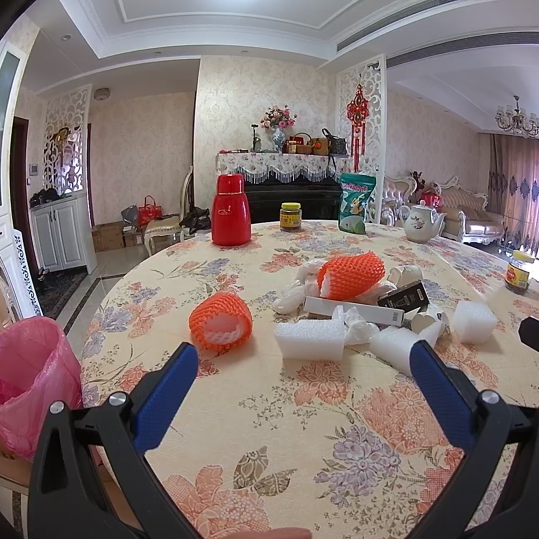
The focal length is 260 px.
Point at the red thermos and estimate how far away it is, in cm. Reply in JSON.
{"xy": [230, 209], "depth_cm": 77.7}
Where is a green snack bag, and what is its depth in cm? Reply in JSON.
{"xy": [355, 203], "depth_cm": 98.5}
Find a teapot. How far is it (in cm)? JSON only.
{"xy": [422, 224], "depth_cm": 91.2}
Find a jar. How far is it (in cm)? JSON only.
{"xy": [290, 216], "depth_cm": 98.8}
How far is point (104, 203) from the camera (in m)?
3.055
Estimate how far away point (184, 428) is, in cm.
20.8
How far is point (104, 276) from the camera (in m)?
2.310
